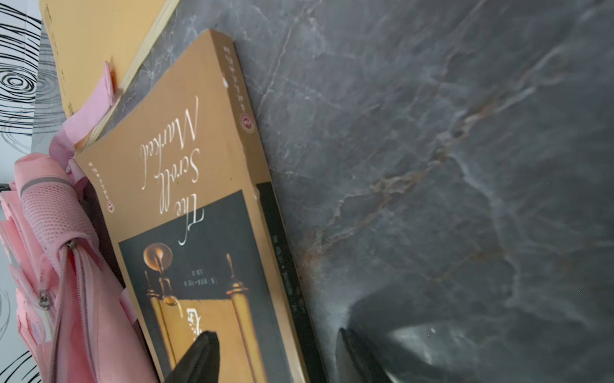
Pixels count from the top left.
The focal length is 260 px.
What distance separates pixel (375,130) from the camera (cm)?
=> That's 8.4 cm.
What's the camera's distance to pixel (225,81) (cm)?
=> Maybe 10.3 cm.
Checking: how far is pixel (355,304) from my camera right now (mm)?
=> The depth is 96 mm.
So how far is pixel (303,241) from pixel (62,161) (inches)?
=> About 13.2 in.
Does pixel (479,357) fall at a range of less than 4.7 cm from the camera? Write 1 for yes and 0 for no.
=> 0
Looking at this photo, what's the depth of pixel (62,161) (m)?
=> The camera is 0.271 m from pixel (62,161).
